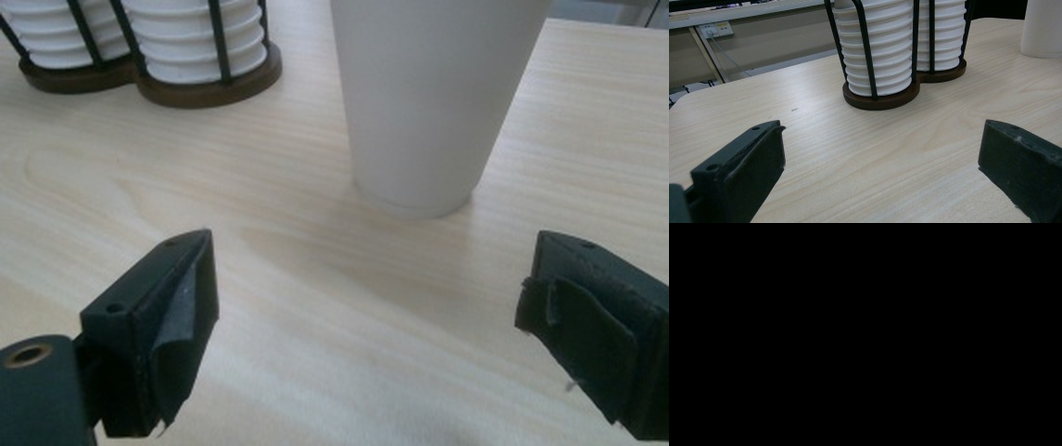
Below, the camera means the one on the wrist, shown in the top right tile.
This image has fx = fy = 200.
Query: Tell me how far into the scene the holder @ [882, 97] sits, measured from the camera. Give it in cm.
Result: 24.1cm
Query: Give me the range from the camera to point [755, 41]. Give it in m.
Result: 1.305m
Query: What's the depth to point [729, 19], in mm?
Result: 1148mm
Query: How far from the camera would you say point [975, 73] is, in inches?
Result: 11.7in
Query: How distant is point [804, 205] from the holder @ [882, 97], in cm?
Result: 14.3cm
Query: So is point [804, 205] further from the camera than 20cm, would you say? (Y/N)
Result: N
